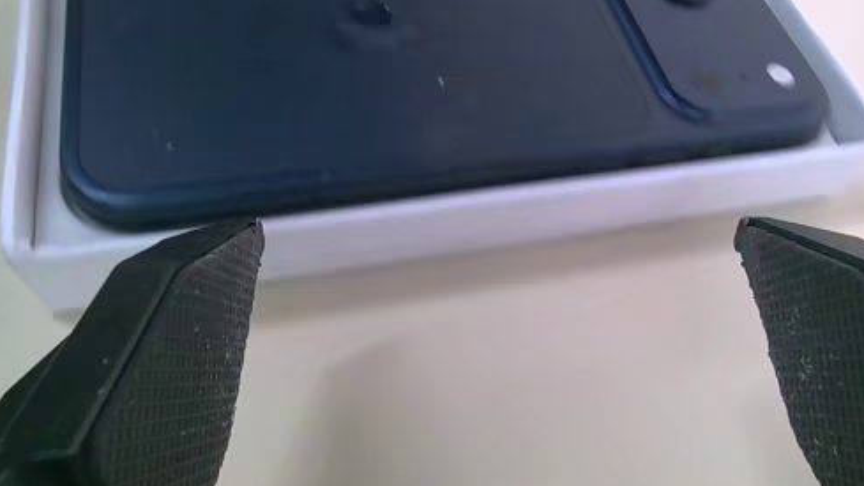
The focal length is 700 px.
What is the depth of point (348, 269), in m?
0.135
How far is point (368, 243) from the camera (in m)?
0.130
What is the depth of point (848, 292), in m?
0.075
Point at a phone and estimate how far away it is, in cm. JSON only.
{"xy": [368, 66], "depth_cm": 14.1}
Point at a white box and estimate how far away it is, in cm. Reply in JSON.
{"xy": [62, 255], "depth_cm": 11.1}
